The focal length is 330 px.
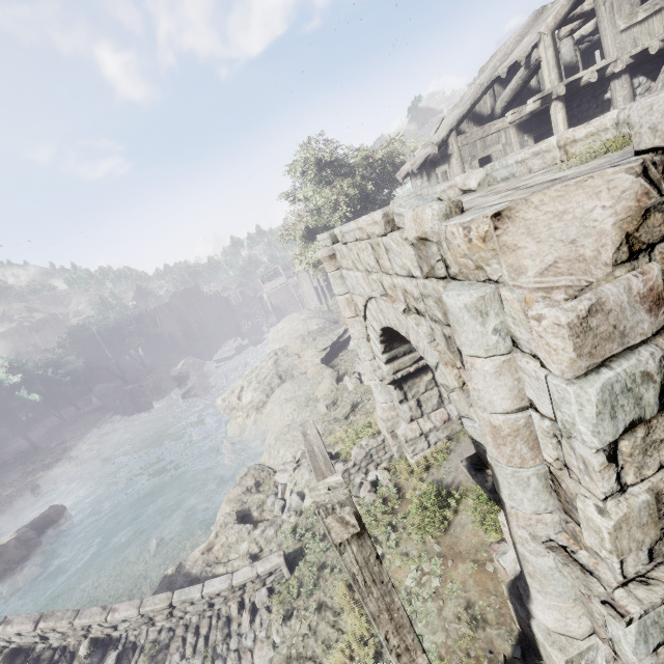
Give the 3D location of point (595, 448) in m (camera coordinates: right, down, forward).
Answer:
(1.96, 0.87, 2.48)

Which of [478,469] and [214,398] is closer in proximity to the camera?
[478,469]

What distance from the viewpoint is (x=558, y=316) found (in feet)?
7.17

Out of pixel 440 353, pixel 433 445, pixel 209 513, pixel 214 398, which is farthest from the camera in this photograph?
pixel 214 398

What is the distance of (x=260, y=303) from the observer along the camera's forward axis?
67.8m

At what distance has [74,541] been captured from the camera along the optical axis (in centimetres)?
1803

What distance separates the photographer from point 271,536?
10.3m

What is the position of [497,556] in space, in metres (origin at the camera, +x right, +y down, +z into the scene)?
(2.61, 3.54, 5.23)

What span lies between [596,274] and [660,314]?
0.62 meters

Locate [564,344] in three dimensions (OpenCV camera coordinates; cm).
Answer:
(157, 9, 223)

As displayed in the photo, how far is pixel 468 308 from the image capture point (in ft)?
9.56

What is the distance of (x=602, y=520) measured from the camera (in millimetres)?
2752

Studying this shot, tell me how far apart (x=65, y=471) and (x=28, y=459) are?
817cm

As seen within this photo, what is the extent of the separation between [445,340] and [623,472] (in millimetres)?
2069

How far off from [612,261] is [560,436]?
4.96 ft

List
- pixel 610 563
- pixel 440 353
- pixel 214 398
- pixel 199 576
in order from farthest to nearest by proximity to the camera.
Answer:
pixel 214 398 > pixel 199 576 > pixel 440 353 > pixel 610 563

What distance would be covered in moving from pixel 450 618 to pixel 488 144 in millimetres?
15521

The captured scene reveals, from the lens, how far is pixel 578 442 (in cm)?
269

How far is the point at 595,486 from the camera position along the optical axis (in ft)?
8.95

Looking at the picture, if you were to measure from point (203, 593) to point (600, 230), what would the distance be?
34.3 ft

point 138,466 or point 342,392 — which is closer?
point 342,392

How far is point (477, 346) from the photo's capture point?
304 cm

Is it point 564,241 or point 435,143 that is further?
point 435,143
